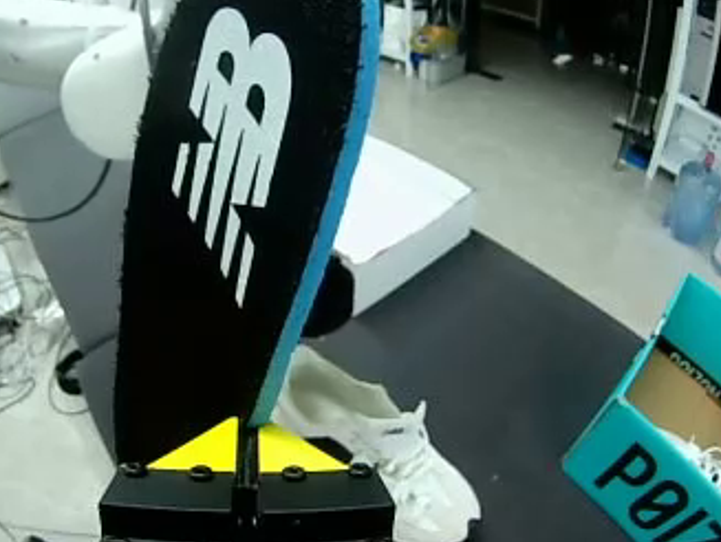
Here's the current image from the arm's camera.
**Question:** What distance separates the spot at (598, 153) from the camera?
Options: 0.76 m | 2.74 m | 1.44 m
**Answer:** 2.74 m

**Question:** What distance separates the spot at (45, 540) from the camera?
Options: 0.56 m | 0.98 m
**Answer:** 0.98 m

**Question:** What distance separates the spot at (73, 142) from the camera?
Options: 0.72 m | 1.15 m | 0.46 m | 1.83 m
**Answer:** 1.15 m

